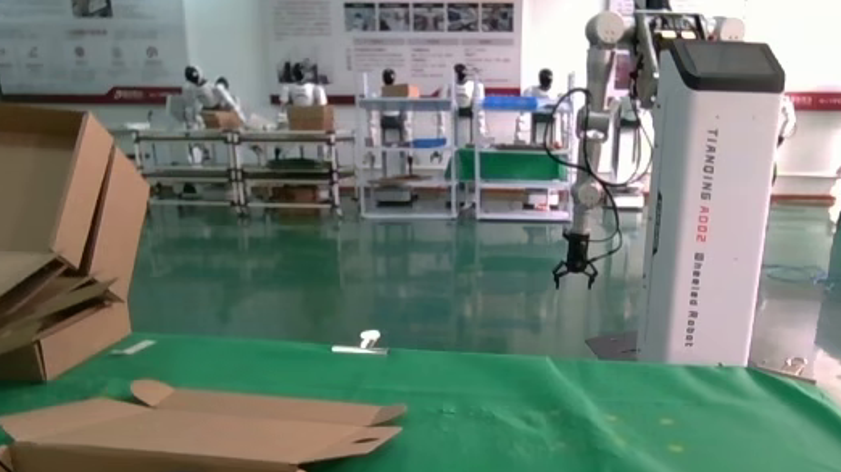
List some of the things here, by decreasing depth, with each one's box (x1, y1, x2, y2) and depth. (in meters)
white metal rack: [354, 82, 459, 219], 5.668 m
white metal rack: [132, 130, 353, 216], 5.603 m
white wheeled robot: [279, 63, 327, 108], 5.539 m
open cardboard box: [201, 111, 243, 130], 5.476 m
white metal rack: [472, 98, 575, 224], 5.465 m
open cardboard box: [382, 84, 420, 98], 5.434 m
open cardboard box: [287, 105, 335, 132], 5.330 m
white wheeled robot: [438, 63, 488, 145], 5.282 m

